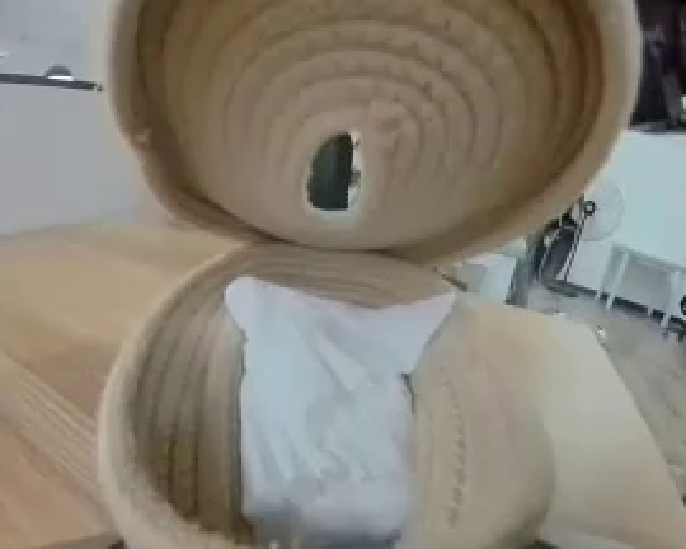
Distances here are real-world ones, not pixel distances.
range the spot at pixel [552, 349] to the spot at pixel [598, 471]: 18.5 cm
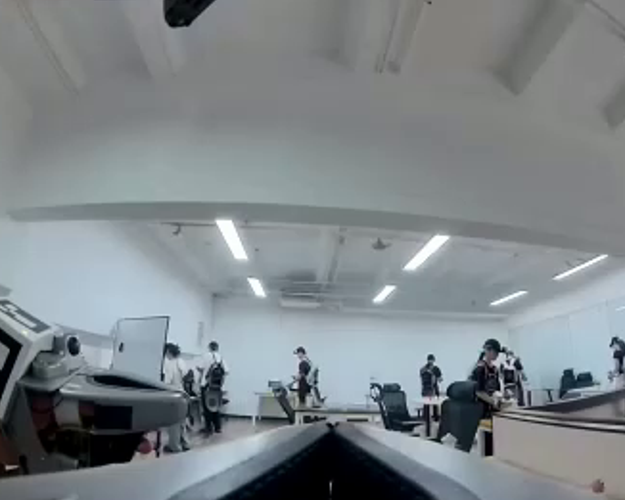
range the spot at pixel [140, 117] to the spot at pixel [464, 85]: 259.2 cm
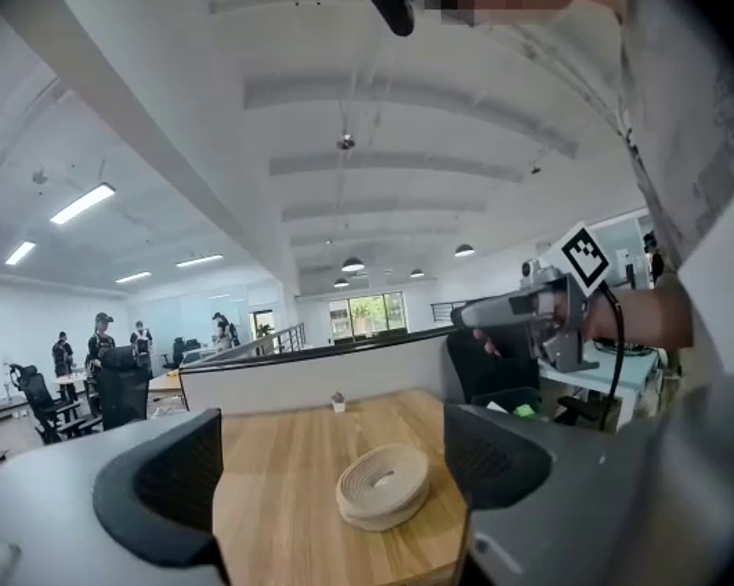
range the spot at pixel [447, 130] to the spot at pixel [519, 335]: 394.4 cm
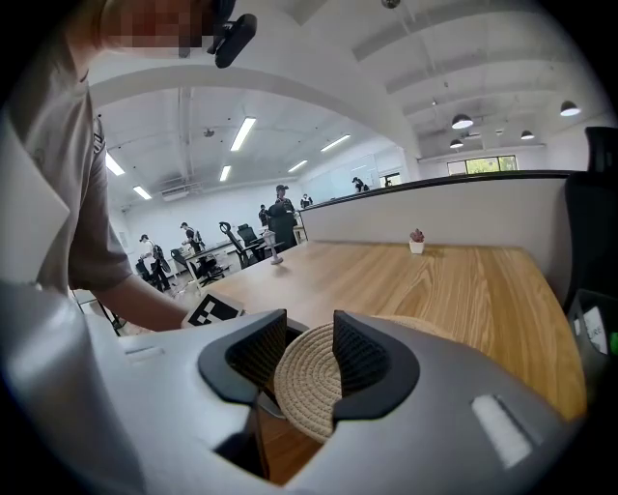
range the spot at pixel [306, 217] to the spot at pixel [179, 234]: 571.7 cm
